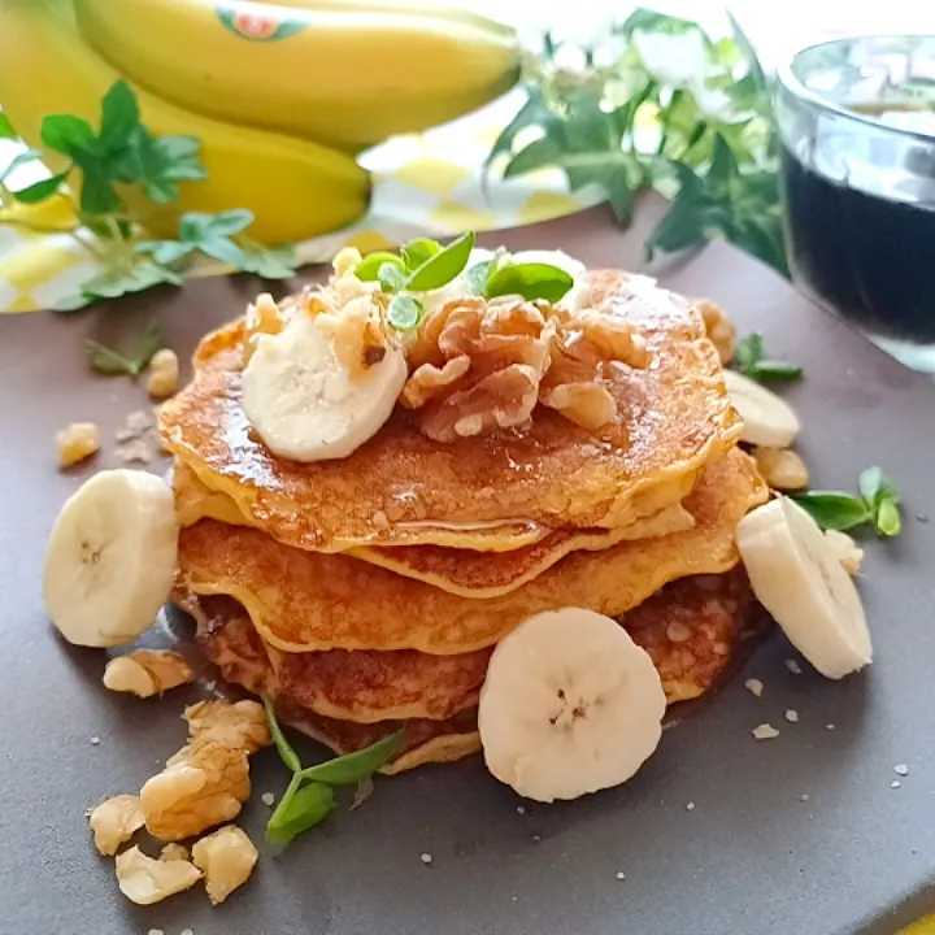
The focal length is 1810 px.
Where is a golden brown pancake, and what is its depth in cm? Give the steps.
Location: (438, 614)
Edge pixels: (183, 588), (734, 547)
Span in pixels = √((734 - 183)² + (588 - 547)²) = 553 px
Real span ≈ 9.9 cm
Distance from the camera = focal length × real span / span in pixels = 1810 × 9.9 / 553 = 32.4 cm
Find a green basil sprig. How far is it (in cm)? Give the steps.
Location: (318, 781)
Edge pixels: (266, 823), (400, 730)
Span in pixels = √((400 - 266)² + (823 - 730)²) = 163 px
Real span ≈ 2.8 cm
Distance from the camera = focal length × real span / span in pixels = 1810 × 2.8 / 163 = 31.1 cm
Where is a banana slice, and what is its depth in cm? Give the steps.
Location: (569, 707)
Edge pixels: (520, 792), (613, 621)
Span in pixels = √((613 - 520)² + (792 - 621)²) = 195 px
Real span ≈ 3.4 cm
Distance from the camera = focal length × real span / span in pixels = 1810 × 3.4 / 195 = 31.6 cm
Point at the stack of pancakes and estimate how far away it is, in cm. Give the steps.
Location: (462, 542)
Edge pixels: (182, 588), (764, 485)
Span in pixels = √((764 - 182)² + (588 - 485)²) = 591 px
Real span ≈ 10.6 cm
Distance from the camera = focal length × real span / span in pixels = 1810 × 10.6 / 591 = 32.5 cm
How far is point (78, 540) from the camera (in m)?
0.343
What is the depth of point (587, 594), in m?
0.325
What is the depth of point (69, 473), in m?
0.379
